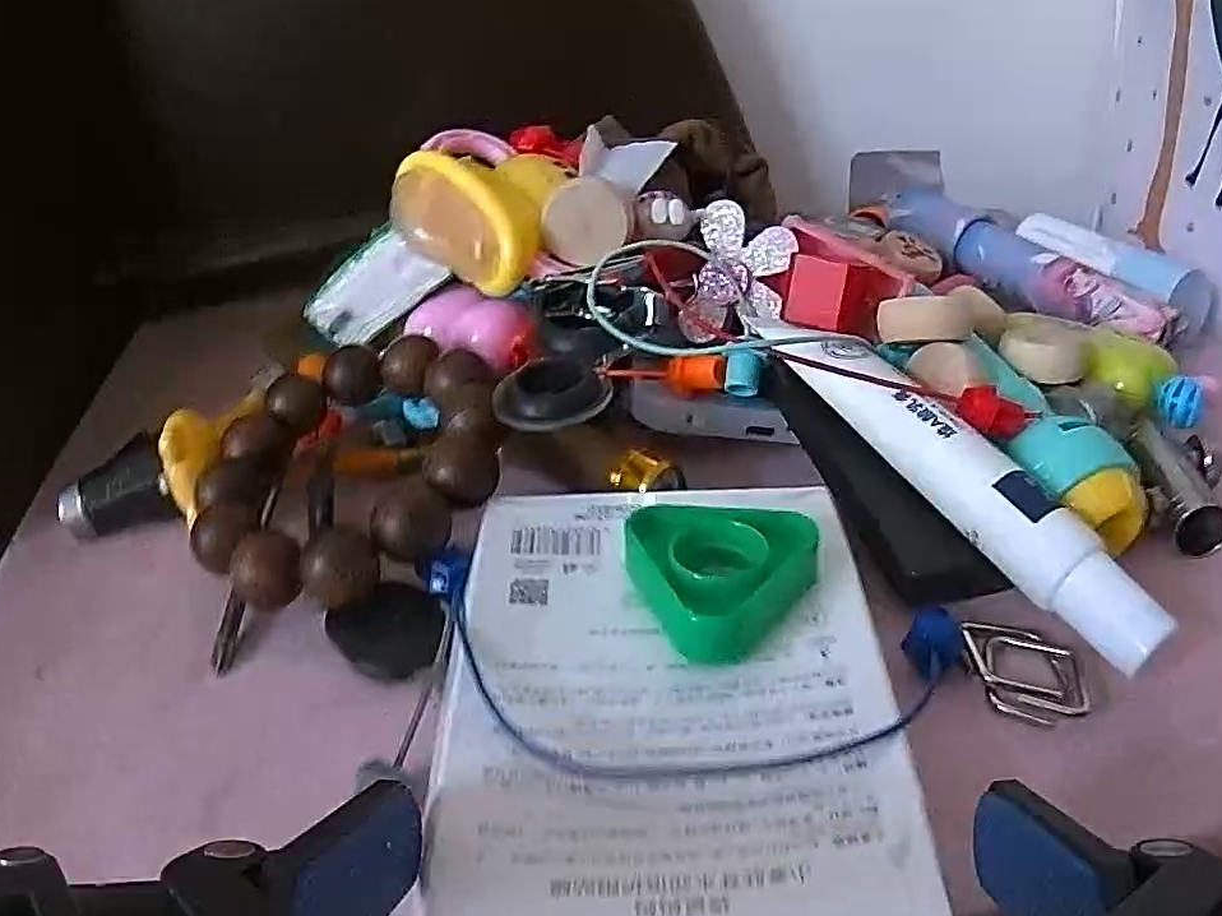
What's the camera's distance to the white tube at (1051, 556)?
19.6cm from the camera.

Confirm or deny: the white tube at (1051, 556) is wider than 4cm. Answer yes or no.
No

